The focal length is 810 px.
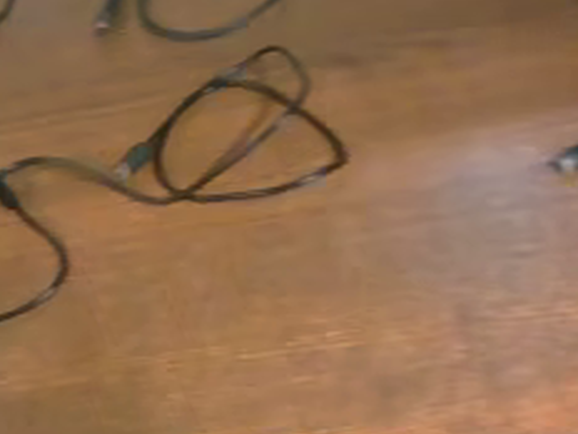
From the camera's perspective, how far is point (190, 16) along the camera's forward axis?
21.76 inches

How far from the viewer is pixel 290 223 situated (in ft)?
1.461

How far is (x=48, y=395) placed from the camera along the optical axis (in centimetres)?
38.9

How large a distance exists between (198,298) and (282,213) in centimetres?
6.8

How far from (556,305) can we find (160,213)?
0.200 m

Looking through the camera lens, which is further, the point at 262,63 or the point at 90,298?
the point at 262,63

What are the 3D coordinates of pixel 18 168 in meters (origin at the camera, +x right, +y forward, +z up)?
(-0.166, 0.480, 0.031)

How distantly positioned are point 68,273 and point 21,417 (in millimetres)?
86

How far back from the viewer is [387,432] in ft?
1.234

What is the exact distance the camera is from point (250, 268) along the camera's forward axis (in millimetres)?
430

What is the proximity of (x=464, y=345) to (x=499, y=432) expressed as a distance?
0.042 metres

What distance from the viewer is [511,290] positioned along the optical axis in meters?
0.417

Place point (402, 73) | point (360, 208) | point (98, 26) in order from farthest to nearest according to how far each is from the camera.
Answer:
point (98, 26)
point (402, 73)
point (360, 208)

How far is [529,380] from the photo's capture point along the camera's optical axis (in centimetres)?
39.0

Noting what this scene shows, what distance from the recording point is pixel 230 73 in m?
0.516

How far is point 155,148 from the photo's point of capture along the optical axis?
0.482 metres

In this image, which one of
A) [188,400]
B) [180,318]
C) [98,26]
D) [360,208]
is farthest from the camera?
[98,26]

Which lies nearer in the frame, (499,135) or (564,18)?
(499,135)

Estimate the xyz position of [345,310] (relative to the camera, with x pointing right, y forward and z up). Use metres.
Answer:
(0.025, 0.413, -0.046)

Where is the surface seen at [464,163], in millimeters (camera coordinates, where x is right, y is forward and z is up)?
(88, 464, 28)

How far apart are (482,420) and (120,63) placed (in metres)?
0.308

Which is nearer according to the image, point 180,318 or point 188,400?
point 188,400
